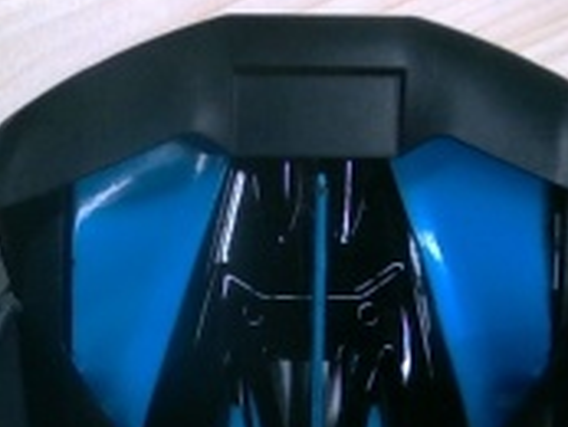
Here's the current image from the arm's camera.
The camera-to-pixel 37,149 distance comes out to 6.9 cm.
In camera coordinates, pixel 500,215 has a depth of 7.4 cm.
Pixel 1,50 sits 18.1 cm from the camera.
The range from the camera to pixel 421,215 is 7.2 cm.
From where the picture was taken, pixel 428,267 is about 7.3 cm away.
